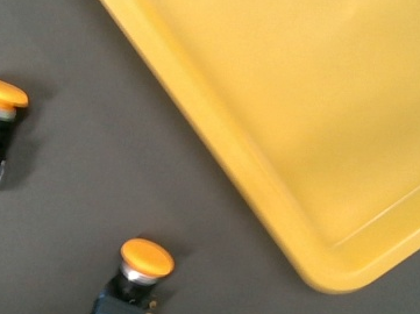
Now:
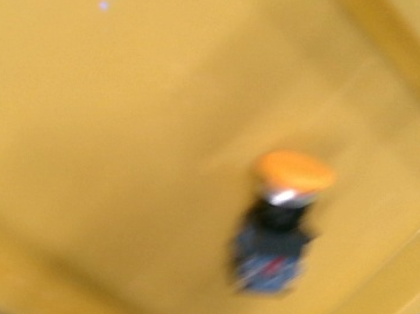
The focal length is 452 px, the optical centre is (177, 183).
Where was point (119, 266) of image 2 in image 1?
[246, 85]
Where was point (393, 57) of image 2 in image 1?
out of view
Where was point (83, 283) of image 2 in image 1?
[212, 92]
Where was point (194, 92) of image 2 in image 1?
out of view
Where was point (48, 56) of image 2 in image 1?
out of view
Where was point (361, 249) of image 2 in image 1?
out of view
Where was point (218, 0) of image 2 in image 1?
out of view
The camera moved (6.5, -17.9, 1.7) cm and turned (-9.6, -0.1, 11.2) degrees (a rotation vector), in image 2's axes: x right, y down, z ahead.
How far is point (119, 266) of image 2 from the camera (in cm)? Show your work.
In image 1: (246, 85)
Lens distortion: small
Corrected for the turn = (246, 85) rotated by (9.6, 0.1, -11.2) degrees = (221, -10)
Disparity in y = -10 - 266 = -276 px
Pixels from centre = -10 - 183 = -193 px
Depth = (focal length * move down - pixels from centre * move ahead) / disparity = (452 * (-17.9) - (-193) * 1.7) / (-276) = (-8090.8 - (-328.1)) / (-276) = -7762.7 / (-276) = 28.1 cm
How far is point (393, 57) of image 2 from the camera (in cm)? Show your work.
In image 1: out of view, so can't triangulate
Depth by eye ~ 25.4 cm
